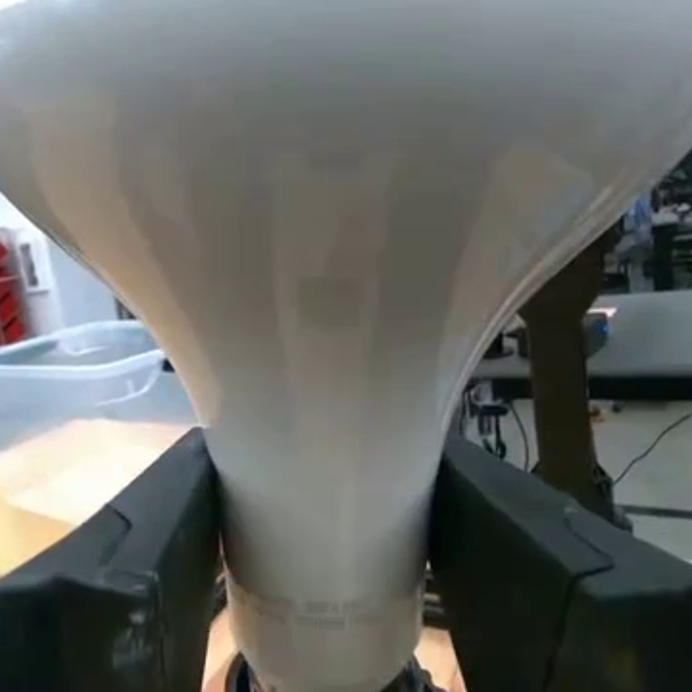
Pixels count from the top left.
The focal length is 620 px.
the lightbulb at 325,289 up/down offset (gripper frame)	3.9 cm up
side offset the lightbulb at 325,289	0.4 cm to the left
